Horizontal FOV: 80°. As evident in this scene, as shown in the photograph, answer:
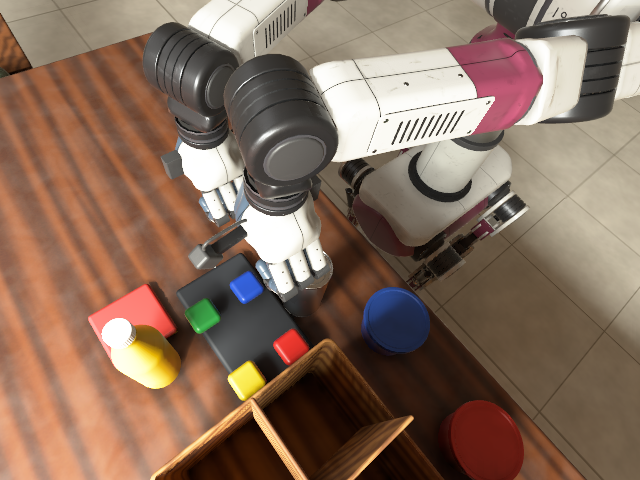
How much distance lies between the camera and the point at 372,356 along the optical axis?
63.0 cm

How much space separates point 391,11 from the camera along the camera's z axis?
8.394ft

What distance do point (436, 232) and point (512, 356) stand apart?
774 mm

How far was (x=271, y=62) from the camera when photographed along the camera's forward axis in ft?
0.869

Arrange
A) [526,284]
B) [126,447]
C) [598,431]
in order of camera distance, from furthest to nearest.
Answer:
[526,284], [598,431], [126,447]

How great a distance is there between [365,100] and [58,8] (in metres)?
2.664

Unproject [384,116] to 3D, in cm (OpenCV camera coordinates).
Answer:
(4.6, -8.8, 27.4)

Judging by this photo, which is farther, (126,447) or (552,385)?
(552,385)

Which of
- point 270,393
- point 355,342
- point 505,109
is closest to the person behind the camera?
point 505,109

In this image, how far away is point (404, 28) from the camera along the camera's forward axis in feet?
8.150

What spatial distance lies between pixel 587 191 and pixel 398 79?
2.176 meters

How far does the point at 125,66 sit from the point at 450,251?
0.950 m

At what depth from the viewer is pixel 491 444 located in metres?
0.526

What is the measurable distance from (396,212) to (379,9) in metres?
2.078

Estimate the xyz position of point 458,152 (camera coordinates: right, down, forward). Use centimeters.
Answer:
(35.0, -22.1, 97.1)

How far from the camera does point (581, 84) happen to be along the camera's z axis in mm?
360

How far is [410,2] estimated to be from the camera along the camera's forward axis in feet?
8.670

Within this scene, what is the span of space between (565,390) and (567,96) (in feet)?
4.943

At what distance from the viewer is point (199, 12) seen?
1.274 feet

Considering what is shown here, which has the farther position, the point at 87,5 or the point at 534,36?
the point at 87,5

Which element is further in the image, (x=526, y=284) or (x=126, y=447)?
(x=526, y=284)

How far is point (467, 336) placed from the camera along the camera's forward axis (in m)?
1.523

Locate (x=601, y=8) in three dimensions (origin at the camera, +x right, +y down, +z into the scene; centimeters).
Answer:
(38.8, -31.9, 52.9)
